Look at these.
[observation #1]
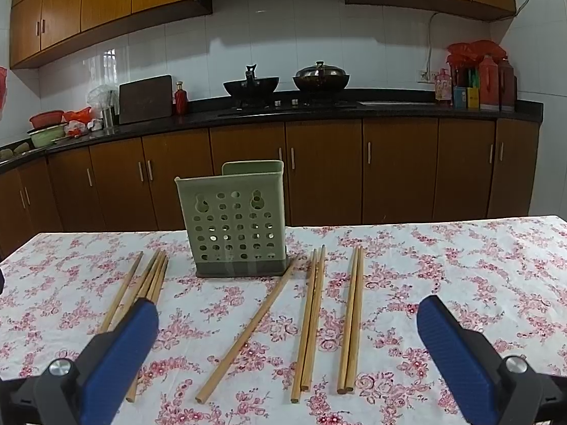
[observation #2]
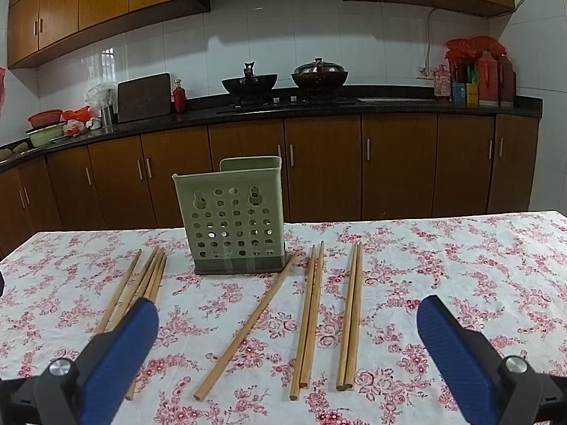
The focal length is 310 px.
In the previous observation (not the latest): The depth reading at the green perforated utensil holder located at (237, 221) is 39.2 cm.
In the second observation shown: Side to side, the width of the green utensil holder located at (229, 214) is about 13.3 cm.
